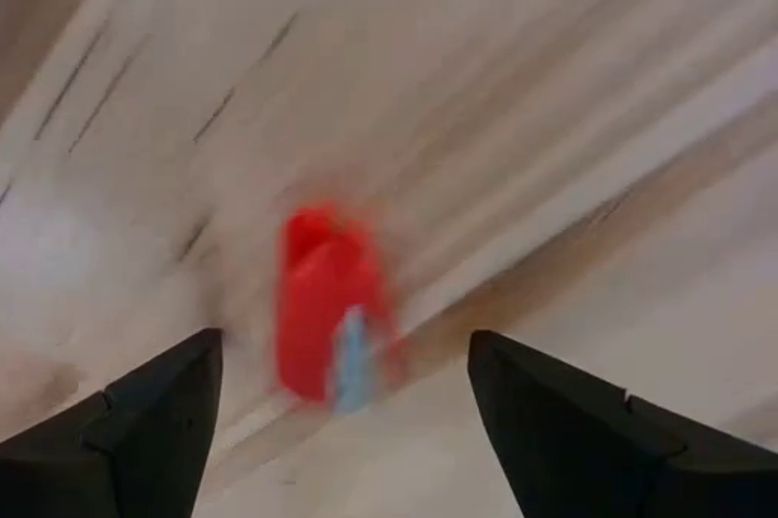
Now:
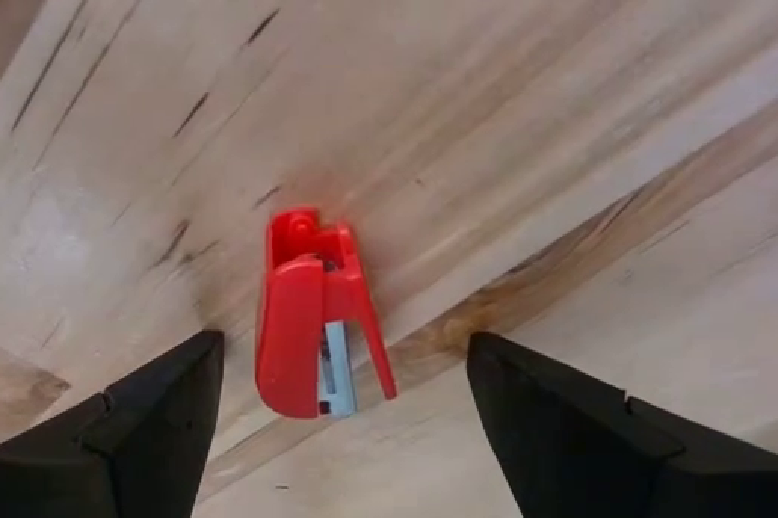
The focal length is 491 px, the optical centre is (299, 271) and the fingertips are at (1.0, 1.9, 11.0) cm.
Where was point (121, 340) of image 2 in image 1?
[136, 338]
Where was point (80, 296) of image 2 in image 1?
[97, 295]
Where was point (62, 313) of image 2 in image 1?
[79, 312]
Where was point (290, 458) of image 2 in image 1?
[297, 453]
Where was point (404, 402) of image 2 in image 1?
[408, 396]
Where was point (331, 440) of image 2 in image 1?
[337, 435]
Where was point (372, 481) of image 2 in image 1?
[376, 474]
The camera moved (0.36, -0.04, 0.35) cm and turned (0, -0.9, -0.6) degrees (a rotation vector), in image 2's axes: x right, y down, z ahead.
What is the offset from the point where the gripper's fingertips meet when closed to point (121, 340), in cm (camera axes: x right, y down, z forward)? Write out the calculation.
In image 1: (136, 338)
Lens distortion: small
With the camera's turn undone = (136, 338) rotated by (0, 0.9, 0.6) degrees = (144, 336)
Parallax in x = 144 − 121 = 23 px
Pixels from centre = 144 − 299 = -155 px
Depth = (focal length × move right − pixels from centre × move ahead) ÷ parallax = (491 × 0.36 − (-155) × 0.35) ÷ 23 = (176.76 − (-54.25)) ÷ 23 = 231.01 ÷ 23 = 10.0 cm
Right of the camera = (x − centre x) × depth ÷ focal length = (121 − 299) × 10.0 ÷ 491 = -3.6 cm
Down from the camera = (y − centre y) × depth ÷ focal length = (340 − 271) × 10.0 ÷ 491 = 1.4 cm
From the fingertips = (right, down, depth) − fingertips = (-3.6, 1.4, 10.0) − (1.0, 1.9, 11.0) = (-4.6, -0.5, -1.0) cm
Between the fingers? maybe
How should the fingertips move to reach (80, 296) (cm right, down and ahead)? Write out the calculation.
In image 1: (97, 295)
Lens distortion: small
With the camera's turn undone = (97, 295) rotated by (0, 0.9, 0.6) degrees = (106, 293)
Parallax in x = 106 − 80 = 26 px
Pixels from centre = 106 − 299 = -193 px
Depth = (focal length × move right − pixels from centre × move ahead) ÷ parallax = (491 × 0.36 − (-193) × 0.35) ÷ 26 = (176.76 − (-67.55)) ÷ 26 = 244.31 ÷ 26 = 9.4 cm
Right of the camera = (x − centre x) × depth ÷ focal length = (80 − 299) × 9.4 ÷ 491 = -4.2 cm
Down from the camera = (y − centre y) × depth ÷ focal length = (296 − 271) × 9.4 ÷ 491 = 0.5 cm
From the fingertips = (right, down, depth) − fingertips = (-4.2, 0.5, 9.4) − (1.0, 1.9, 11.0) = (-5.2, -1.4, -1.6) cm
Between the fingers? no
